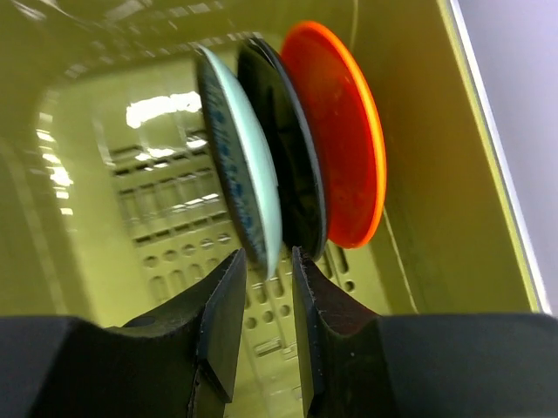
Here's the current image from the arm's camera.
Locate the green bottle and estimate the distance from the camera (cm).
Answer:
Not in the image
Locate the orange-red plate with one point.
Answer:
(344, 131)
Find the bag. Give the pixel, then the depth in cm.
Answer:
Not visible
